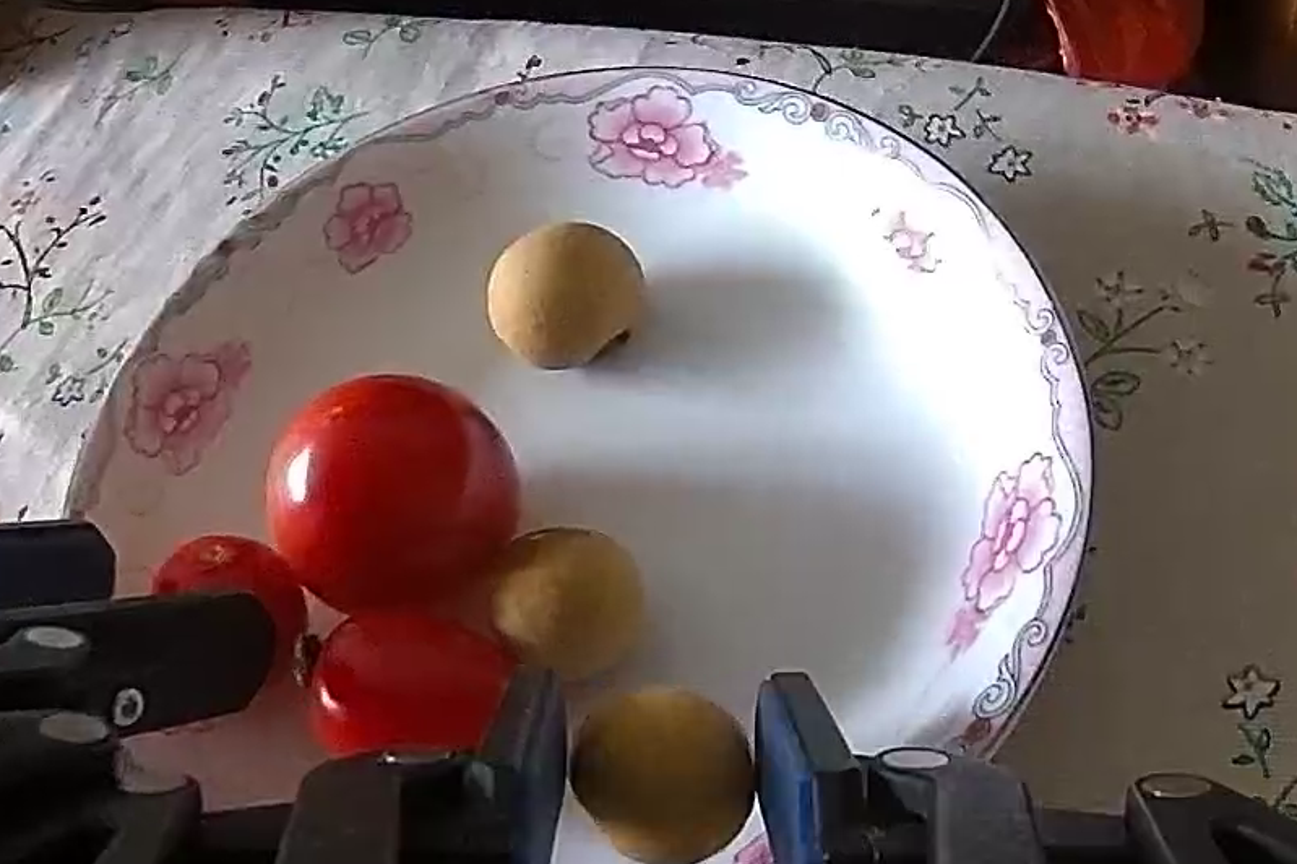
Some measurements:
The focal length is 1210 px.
Query: Swinging the camera to the right, is the small red tomato @ column 401, row 679 lost from view earlier or later than the middle of the current shot?
Result: Earlier
Query: To protect a centred gripper from the small red tomato @ column 401, row 679, on which side should a bumper pad go, right or left?
Result: Left
